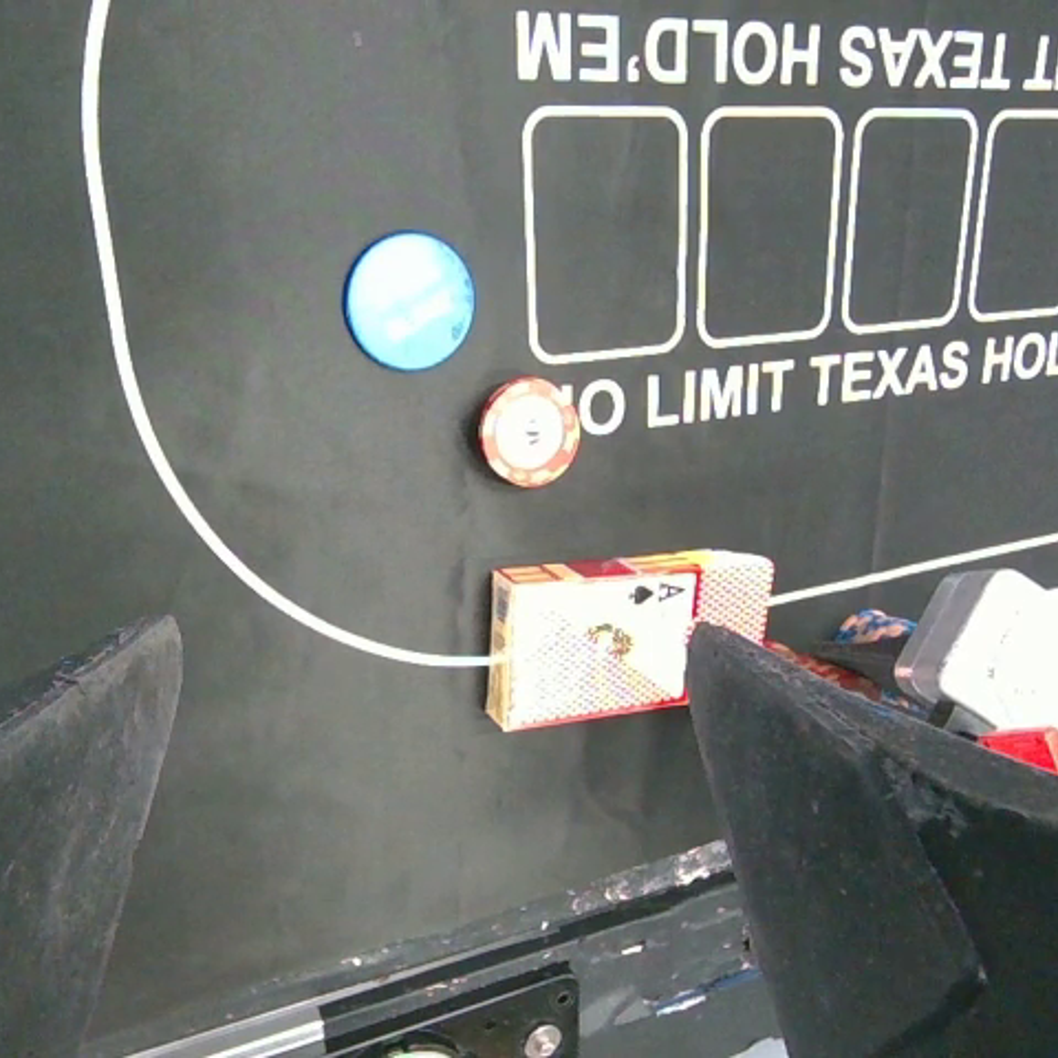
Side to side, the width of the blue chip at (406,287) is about 5.0 cm.
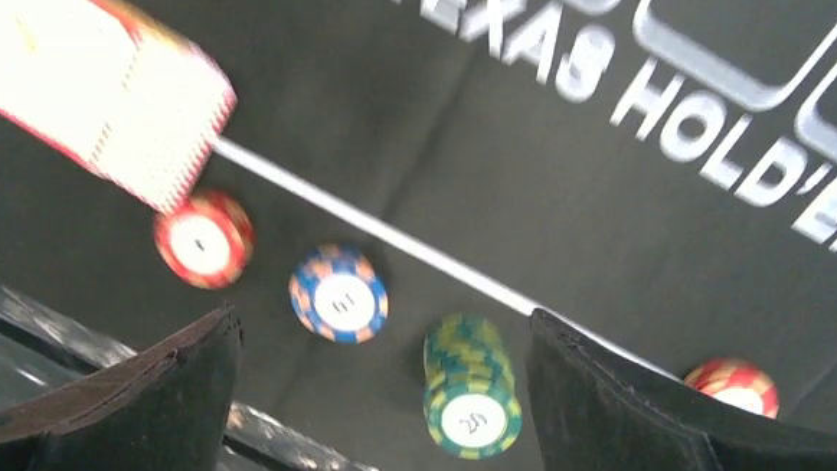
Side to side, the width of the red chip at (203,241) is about 4.3 cm.
